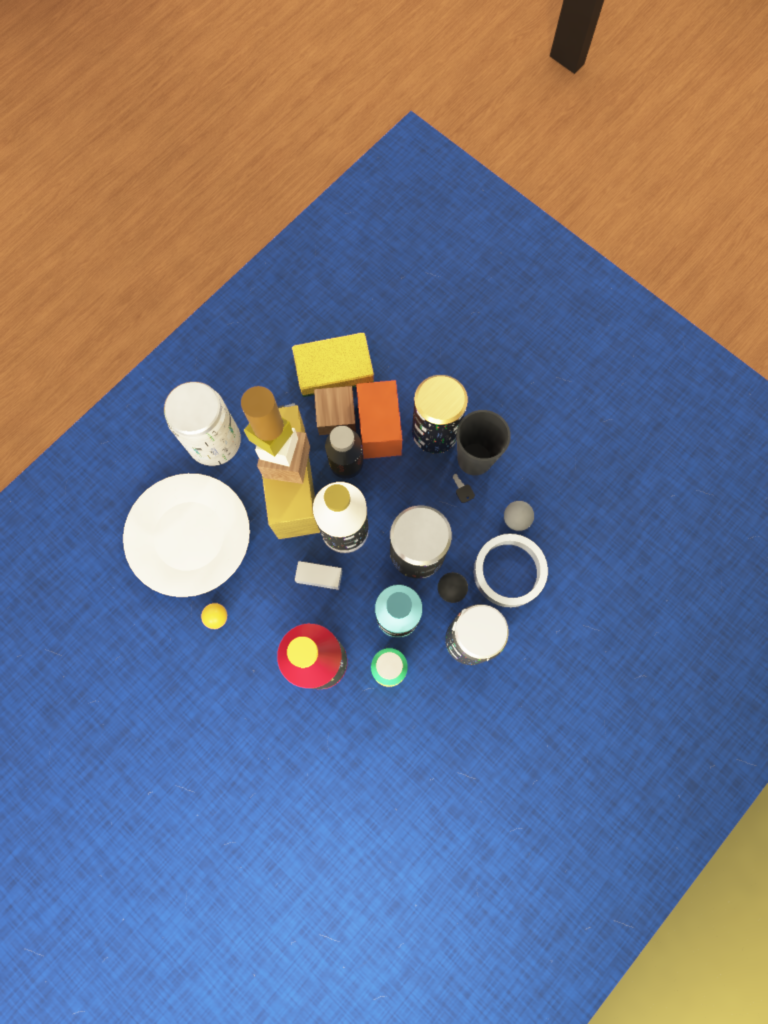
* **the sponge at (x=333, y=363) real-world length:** 102 mm.
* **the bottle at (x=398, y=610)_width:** 55 mm.
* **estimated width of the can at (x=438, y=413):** 62 mm.
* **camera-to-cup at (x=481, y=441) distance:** 1022 mm.
